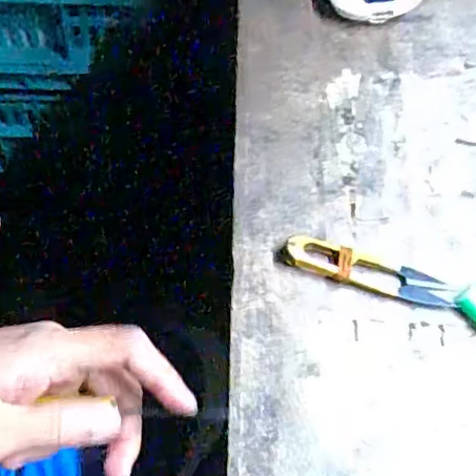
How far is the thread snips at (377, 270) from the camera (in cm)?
35.7
